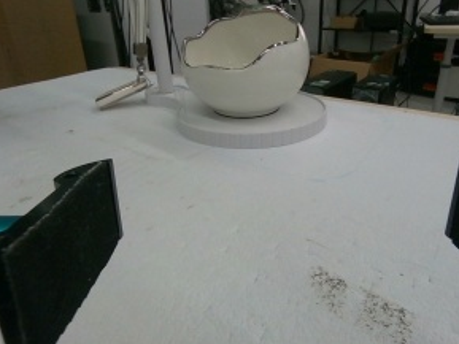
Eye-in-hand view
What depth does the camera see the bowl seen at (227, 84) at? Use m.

approximately 0.322 m

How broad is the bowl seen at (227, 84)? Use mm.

approximately 124 mm

